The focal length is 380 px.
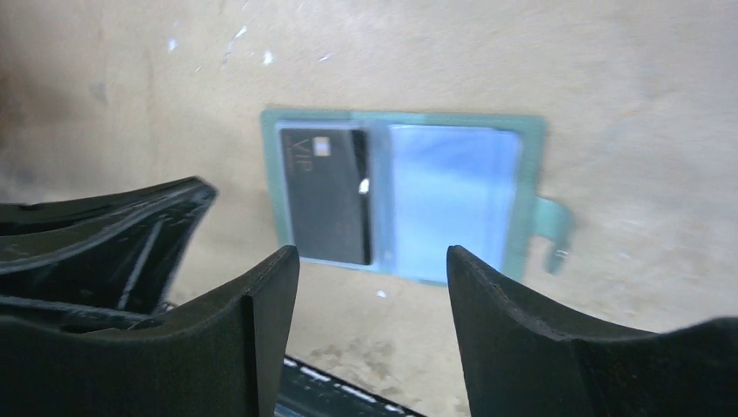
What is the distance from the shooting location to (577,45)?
0.167 metres

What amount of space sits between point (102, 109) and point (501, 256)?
0.304 meters

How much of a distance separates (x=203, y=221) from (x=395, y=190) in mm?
161

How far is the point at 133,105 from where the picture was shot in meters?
0.269

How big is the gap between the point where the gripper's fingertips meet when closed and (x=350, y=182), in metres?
0.085

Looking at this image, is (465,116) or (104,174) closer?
(465,116)

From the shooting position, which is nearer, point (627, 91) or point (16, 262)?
point (16, 262)

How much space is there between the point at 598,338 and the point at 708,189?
164 millimetres

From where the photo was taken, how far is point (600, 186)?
0.611ft

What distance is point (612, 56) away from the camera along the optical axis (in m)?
0.165

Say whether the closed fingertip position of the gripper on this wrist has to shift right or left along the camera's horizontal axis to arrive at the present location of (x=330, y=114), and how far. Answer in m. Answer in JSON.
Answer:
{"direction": "left", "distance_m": 0.025}

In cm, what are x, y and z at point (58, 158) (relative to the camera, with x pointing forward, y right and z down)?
(31.9, -27.2, -4.8)

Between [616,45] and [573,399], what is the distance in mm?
164

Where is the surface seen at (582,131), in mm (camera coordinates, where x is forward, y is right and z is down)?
(180, 99, -40)

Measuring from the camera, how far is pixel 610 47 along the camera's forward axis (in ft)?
0.537

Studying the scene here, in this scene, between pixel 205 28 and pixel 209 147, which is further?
pixel 209 147

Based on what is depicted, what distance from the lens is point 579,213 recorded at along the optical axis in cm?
19.5

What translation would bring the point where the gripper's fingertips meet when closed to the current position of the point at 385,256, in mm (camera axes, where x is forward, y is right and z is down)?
(90, 7, 11)

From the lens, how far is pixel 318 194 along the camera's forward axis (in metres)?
0.238

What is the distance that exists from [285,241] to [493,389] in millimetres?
200

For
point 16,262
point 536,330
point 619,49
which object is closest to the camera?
point 536,330

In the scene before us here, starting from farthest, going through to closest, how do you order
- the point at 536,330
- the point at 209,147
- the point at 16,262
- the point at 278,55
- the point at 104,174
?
the point at 104,174
the point at 209,147
the point at 278,55
the point at 16,262
the point at 536,330

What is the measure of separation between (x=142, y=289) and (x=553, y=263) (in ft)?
0.738

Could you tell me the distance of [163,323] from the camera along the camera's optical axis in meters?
0.075

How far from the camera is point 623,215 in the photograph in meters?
0.188

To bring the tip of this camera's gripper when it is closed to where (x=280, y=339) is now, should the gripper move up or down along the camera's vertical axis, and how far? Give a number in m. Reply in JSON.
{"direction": "down", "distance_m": 0.025}

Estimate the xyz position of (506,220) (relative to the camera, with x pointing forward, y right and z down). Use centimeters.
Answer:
(20.9, 7.2, 0.3)
